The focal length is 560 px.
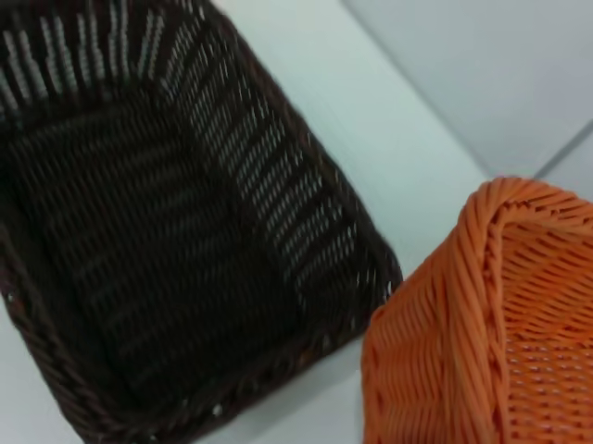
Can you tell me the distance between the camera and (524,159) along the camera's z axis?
55.7 centimetres

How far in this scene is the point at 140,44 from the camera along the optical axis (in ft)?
1.479

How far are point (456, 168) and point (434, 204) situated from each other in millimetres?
58

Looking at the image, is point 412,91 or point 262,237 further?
point 412,91

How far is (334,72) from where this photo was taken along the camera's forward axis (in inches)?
23.26

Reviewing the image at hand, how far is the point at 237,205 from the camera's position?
447 millimetres

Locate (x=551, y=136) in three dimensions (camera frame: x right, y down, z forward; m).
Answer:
(0.231, -0.081, 0.526)

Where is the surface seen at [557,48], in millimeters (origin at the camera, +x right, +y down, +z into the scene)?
(219, -151, 488)

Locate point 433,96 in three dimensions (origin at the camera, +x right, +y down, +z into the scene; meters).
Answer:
(0.140, -0.137, 0.606)

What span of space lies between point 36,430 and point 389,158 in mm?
381

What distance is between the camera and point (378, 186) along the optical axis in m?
0.535

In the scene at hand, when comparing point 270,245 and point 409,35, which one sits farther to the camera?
point 409,35

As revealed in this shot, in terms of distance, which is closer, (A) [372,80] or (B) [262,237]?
(B) [262,237]

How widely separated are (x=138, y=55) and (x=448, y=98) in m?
0.318

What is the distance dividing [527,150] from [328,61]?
0.221m

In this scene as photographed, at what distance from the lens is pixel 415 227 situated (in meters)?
0.525

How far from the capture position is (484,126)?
1.894 feet

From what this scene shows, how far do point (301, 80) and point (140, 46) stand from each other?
0.575 feet

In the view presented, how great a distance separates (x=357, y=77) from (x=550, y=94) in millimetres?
191

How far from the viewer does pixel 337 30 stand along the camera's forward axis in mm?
623

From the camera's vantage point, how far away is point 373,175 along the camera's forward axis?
1.772 ft
